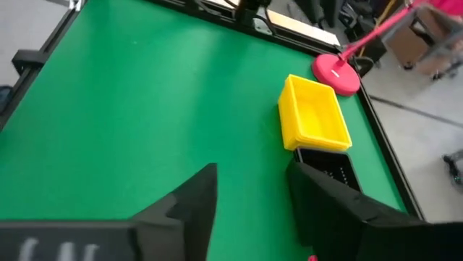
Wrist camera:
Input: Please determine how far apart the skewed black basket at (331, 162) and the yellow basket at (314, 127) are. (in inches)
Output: 3.7 in
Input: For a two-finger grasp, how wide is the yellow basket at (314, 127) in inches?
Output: 4.6 in
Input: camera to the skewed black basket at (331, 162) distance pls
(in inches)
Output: 16.7 in
